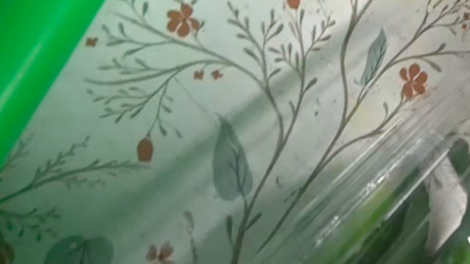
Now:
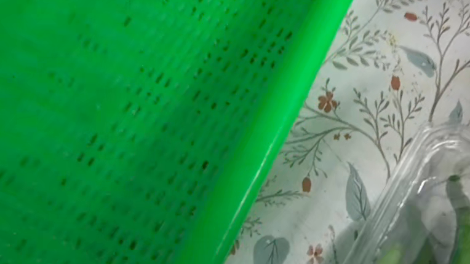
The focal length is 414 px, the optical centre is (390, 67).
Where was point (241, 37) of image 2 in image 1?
out of view
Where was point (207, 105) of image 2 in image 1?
out of view
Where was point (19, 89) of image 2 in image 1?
out of view
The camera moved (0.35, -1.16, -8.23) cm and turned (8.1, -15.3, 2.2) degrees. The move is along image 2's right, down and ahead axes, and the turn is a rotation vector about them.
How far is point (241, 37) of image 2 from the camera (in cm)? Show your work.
Same point in image 1: out of view, so can't triangulate
Estimated depth ≈ 28.1 cm
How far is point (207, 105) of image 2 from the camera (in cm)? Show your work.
Same point in image 1: out of view, so can't triangulate
Estimated depth ≈ 26.3 cm
